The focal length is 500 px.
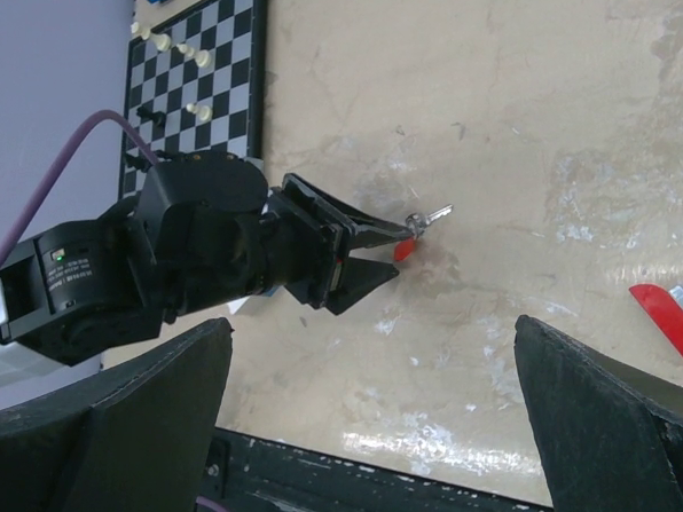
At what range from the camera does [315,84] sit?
2.013 ft

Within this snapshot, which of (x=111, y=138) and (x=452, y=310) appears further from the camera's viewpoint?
(x=111, y=138)

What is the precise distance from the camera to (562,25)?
43.5 centimetres

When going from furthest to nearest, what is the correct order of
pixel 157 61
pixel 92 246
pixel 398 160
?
pixel 157 61 → pixel 398 160 → pixel 92 246

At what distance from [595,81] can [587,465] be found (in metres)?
0.408

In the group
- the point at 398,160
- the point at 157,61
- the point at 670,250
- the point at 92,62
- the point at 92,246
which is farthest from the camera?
the point at 92,62

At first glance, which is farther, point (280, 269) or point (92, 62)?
point (92, 62)

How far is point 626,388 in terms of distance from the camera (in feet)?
0.281

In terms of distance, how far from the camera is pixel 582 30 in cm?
42.4

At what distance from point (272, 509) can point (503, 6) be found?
58.9 centimetres

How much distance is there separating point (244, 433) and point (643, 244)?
490mm

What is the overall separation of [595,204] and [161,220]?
0.333 metres

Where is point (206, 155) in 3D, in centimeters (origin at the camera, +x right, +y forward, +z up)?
(-8.2, 31.1, 6.1)

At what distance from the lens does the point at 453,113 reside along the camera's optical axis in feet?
1.615

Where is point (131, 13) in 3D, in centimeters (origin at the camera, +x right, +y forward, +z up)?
(-39.5, 96.8, 45.8)

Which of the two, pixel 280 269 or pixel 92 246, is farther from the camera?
pixel 280 269

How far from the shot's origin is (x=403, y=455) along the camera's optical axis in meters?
0.483

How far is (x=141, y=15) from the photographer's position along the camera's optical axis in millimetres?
898

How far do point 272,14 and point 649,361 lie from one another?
24.01 inches

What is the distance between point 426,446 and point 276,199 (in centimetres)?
27.1

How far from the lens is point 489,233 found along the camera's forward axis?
45.5 centimetres

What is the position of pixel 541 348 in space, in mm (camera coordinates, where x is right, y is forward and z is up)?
(50, 121, -23)

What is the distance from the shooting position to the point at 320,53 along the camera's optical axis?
61.6 cm
